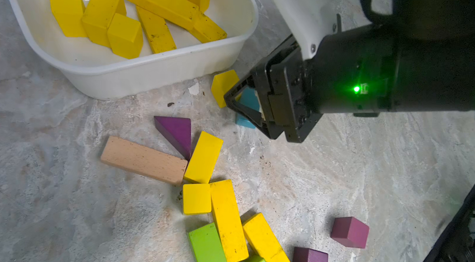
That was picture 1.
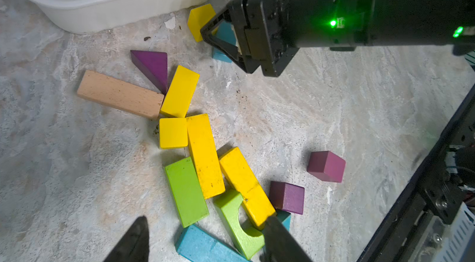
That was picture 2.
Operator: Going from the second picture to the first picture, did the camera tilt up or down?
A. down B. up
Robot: B
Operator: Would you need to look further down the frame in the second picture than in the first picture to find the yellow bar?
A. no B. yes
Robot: A
